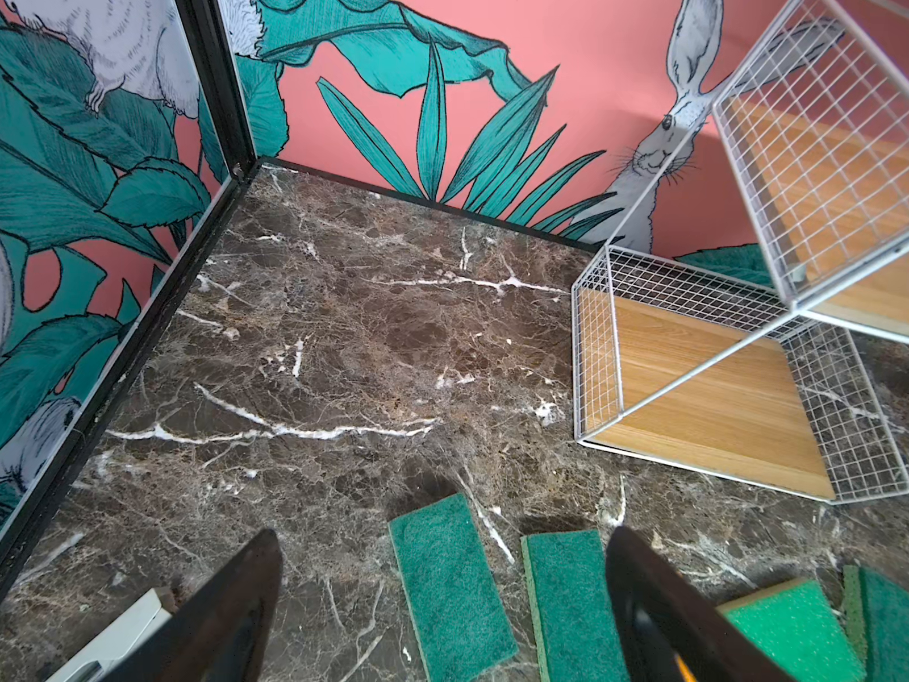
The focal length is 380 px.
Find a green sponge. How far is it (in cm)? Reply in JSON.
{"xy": [461, 621], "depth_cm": 29.8}
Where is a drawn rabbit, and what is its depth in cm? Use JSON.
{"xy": [635, 174], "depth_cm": 49.8}
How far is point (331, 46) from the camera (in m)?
0.427
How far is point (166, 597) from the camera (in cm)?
27.8
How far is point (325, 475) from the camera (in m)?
0.347
